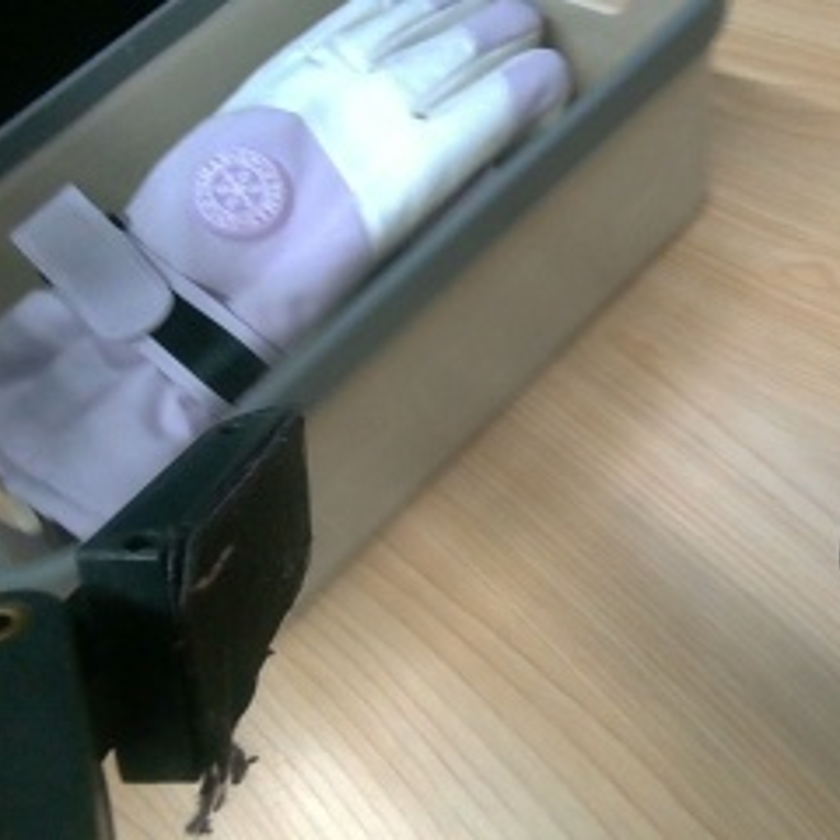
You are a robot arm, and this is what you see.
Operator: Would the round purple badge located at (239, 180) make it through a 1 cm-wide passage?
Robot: no
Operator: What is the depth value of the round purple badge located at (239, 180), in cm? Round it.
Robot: About 24 cm from the camera.
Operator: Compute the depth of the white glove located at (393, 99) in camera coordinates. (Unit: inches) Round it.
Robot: The depth is 10 in.
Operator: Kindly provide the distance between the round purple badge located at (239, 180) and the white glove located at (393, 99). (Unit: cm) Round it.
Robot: It comes to 6 cm.
